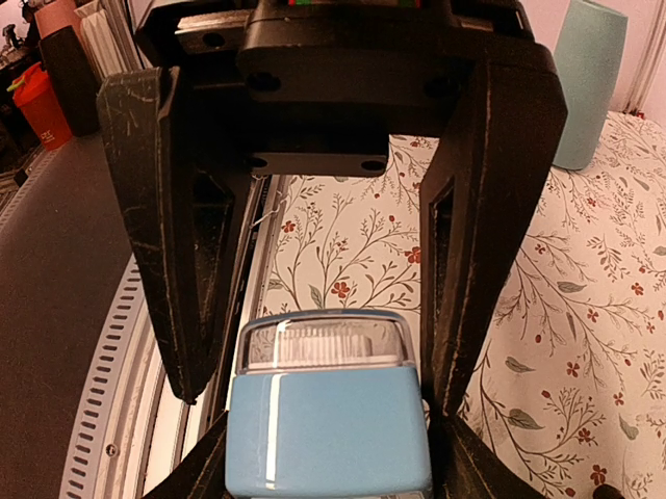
What's the z-distance of the spot at (30, 311) from the camera? Reply in plain English.

About 306 millimetres.

Please tell me whether the spot at (176, 319) or the spot at (79, 77) is farther from the camera. Reply in plain English.

I think the spot at (79, 77).

depth check: the spot at (80, 15) vs the spot at (233, 416), which is farther
Reply in plain English.

The spot at (80, 15) is farther.

The spot at (45, 221): less than 800 millimetres from camera? True or false?

true

How far does the camera sit from the spot at (282, 63)? Reply in plain English.

Its depth is about 67 millimetres.

Straight-line distance, the spot at (176, 319) to the spot at (282, 63)? Reply in plain English.

It's about 59 millimetres.

